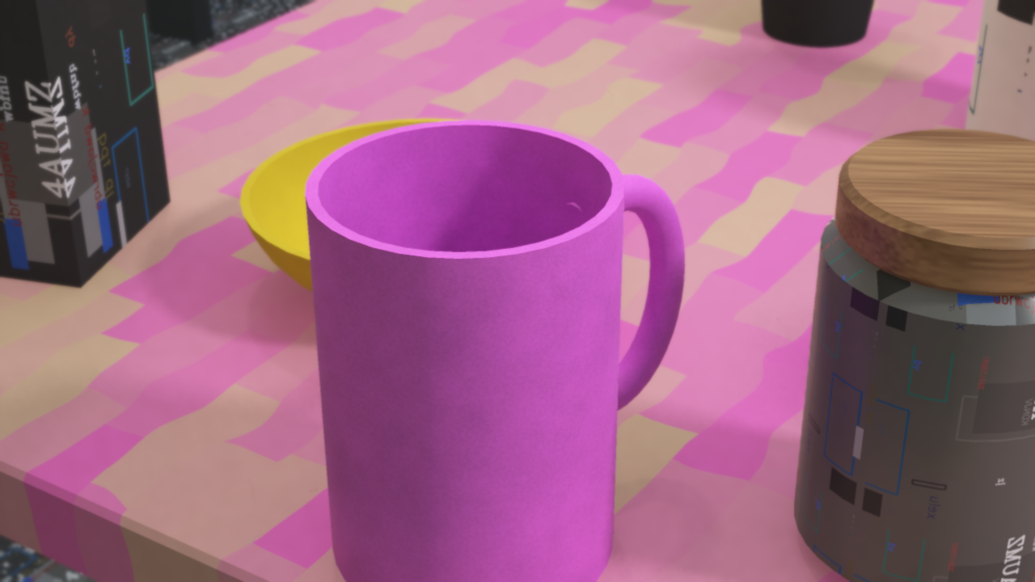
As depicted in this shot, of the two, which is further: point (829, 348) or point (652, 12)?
point (652, 12)

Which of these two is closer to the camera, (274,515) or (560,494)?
(560,494)

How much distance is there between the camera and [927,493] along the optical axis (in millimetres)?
385

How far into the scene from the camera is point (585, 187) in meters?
0.41

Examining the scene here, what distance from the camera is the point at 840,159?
650 mm

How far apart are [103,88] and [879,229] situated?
0.989 ft

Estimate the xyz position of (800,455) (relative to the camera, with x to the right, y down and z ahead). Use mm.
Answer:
(76, 44, 422)

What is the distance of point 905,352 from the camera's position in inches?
14.58

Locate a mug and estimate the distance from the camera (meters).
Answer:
(479, 347), 0.361 meters

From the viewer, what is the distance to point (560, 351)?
37.0 cm

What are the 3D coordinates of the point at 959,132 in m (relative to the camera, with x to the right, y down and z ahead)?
(0.113, -0.040, 0.405)

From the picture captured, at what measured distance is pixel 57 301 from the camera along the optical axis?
550mm

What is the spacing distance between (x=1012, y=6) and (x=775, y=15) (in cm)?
17.1

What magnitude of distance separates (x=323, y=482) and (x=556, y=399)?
0.355 feet

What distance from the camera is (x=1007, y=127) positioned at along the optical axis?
2.057ft

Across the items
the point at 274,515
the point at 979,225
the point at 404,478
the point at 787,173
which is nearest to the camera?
the point at 979,225

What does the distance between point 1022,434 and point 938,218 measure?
0.06m

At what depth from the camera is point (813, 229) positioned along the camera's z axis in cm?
59.5
